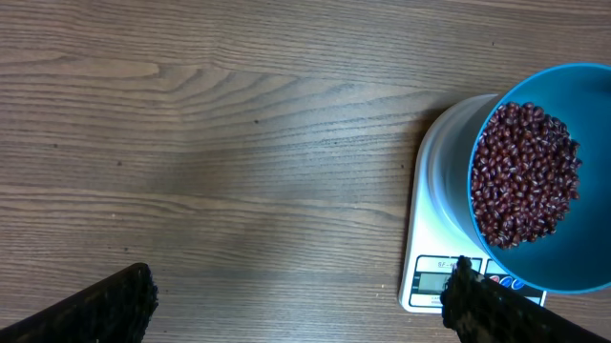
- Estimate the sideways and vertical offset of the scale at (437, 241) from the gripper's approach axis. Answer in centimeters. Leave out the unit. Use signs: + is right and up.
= 12.8, -12.0
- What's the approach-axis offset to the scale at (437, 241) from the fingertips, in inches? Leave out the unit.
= 6.7
